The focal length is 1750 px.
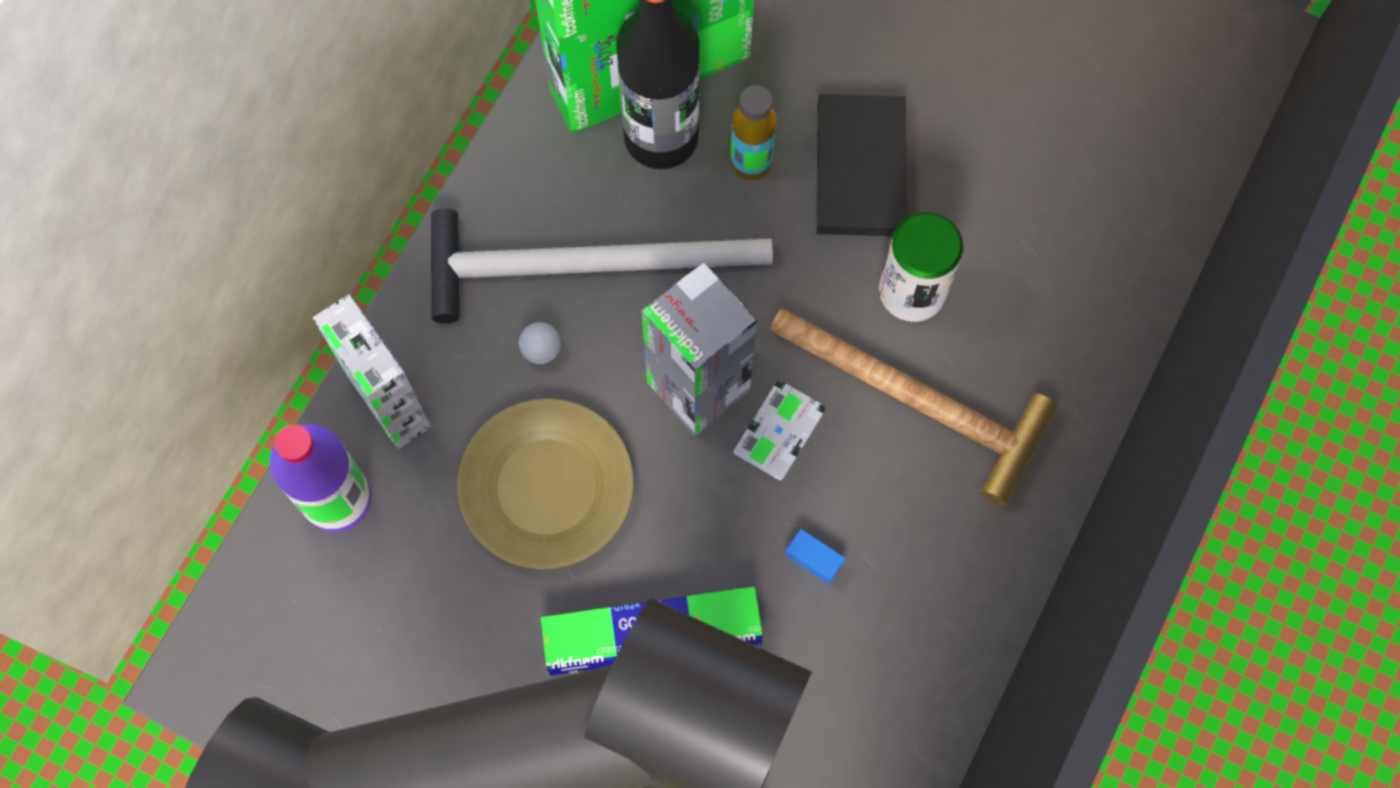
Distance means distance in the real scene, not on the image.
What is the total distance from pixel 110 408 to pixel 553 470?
67.8 cm

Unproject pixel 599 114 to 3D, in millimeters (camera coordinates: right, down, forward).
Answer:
(-101, -280, 1754)

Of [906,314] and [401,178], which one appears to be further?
[401,178]

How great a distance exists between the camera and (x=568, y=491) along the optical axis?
1.65m

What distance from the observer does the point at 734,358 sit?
1543mm

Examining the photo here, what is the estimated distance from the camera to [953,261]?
1594 millimetres

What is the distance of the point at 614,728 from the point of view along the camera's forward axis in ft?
3.31

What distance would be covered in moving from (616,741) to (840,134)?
2.893 ft

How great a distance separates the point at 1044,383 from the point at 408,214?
1.25 m

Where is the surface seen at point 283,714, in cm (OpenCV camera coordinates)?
(-26.7, 20.5, 112.0)

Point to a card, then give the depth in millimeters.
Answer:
(779, 430), 1671 millimeters

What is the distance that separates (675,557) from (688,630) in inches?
23.86

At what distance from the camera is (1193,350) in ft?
4.74

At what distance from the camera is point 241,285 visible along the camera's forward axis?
222.6cm

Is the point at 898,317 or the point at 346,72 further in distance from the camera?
the point at 346,72

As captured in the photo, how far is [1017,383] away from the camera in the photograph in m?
1.69

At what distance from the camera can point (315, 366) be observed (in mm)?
2567

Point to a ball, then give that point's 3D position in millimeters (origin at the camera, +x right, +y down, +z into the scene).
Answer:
(540, 343), at (-151, -48, 1657)

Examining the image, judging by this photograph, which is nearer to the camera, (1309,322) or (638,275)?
(638,275)
